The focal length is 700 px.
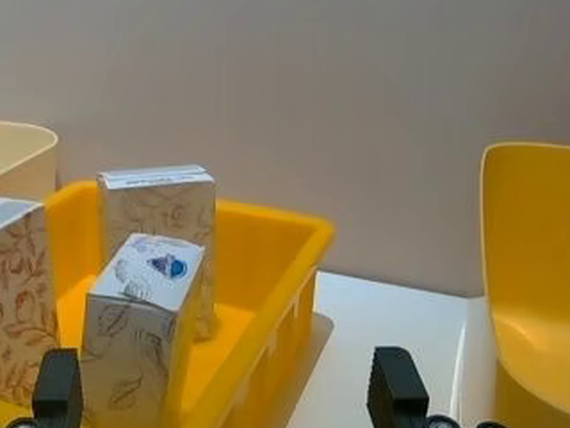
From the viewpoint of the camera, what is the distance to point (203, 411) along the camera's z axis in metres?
0.247

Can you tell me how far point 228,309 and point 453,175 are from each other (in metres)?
0.174

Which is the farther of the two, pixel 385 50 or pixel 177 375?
pixel 385 50

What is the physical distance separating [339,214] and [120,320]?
0.287m

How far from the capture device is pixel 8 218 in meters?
0.311

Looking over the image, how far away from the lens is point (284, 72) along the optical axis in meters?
0.493

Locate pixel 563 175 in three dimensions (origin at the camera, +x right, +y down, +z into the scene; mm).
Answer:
(165, -23, 446)

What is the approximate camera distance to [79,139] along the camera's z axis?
1.824ft

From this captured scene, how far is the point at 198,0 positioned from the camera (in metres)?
0.491

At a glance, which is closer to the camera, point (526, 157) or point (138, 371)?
point (138, 371)

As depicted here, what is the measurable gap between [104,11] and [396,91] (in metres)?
0.221

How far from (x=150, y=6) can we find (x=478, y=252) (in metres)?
0.288

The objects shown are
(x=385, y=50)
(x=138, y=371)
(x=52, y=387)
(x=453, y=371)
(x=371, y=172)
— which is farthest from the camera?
(x=371, y=172)

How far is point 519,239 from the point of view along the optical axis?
0.462m

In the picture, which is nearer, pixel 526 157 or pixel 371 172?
pixel 526 157

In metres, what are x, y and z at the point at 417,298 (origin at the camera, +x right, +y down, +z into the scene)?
(0.091, 0.059, 0.505)

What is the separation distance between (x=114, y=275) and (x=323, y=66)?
269 mm

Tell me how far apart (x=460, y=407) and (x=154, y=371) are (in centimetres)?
19.4

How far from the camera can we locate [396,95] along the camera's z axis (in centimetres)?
47.9

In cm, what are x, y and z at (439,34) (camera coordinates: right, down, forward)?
(9.5, -11.2, 46.0)

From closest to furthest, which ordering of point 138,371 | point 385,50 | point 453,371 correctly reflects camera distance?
1. point 138,371
2. point 453,371
3. point 385,50

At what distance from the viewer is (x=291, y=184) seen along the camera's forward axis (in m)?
0.520

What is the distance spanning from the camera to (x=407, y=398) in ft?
0.514
